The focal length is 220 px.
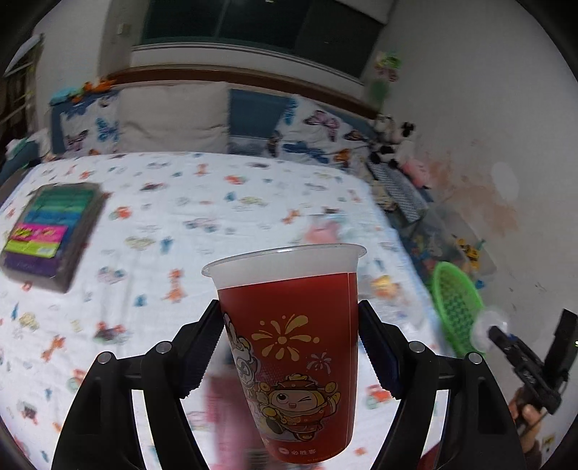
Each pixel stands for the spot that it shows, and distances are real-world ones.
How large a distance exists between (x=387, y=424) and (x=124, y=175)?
640mm

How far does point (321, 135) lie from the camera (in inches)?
43.46

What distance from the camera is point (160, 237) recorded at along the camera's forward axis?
303mm

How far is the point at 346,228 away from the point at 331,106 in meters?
1.272

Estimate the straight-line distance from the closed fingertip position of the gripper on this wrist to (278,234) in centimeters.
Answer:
25.3

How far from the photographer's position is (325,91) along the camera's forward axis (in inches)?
52.20

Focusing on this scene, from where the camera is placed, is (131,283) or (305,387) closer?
(305,387)

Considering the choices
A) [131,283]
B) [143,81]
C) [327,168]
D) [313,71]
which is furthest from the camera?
[313,71]

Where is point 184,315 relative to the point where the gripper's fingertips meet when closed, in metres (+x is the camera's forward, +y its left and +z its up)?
(0.109, 0.126, -0.050)

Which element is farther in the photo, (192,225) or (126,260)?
(192,225)

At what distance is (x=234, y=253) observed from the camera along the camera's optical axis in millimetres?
324

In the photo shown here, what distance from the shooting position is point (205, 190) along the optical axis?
39.9 centimetres

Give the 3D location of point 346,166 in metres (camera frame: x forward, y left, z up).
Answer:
(1.147, -0.320, 0.437)

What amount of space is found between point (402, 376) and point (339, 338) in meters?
0.033

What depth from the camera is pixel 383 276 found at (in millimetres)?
349

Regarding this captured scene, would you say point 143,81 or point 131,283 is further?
point 143,81

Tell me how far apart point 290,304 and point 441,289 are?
61.8 centimetres

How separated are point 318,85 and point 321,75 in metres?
0.128

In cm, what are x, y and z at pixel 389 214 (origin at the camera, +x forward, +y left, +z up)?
(116.2, -57.4, 17.7)

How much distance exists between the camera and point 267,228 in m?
0.378

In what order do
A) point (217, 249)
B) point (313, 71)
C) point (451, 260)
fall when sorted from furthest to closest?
point (313, 71)
point (451, 260)
point (217, 249)

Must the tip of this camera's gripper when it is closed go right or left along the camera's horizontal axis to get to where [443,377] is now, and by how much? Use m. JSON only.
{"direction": "right", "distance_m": 0.057}

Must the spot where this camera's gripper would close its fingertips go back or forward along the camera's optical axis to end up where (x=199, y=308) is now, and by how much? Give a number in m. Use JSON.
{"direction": "forward", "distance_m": 0.122}

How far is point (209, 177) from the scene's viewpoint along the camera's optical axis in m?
0.432

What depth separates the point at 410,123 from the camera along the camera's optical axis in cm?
107.0

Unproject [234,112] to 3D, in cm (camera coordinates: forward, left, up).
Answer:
(101.1, 28.9, 70.7)

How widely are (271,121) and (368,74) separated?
1.301m
